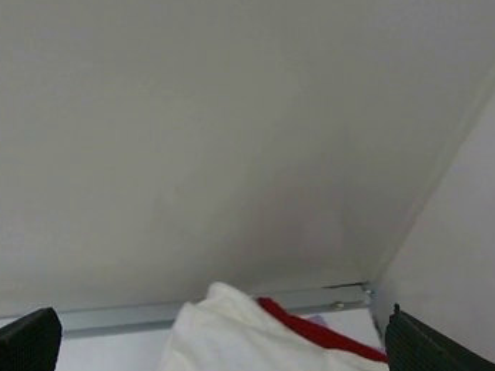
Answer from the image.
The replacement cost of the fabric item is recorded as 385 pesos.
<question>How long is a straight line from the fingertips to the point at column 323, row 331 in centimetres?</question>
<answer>40.5 cm.</answer>
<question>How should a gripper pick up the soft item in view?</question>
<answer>It should close gently on a raised fold of the fabric and lift slowly so that the material does not snag.</answer>
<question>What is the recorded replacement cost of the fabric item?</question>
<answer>385 pesos</answer>
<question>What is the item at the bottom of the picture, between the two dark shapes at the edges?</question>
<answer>It is a piece of white fabric with a dark red band.</answer>
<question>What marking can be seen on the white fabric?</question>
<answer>A dark red stripe runs along part of the fabric.</answer>
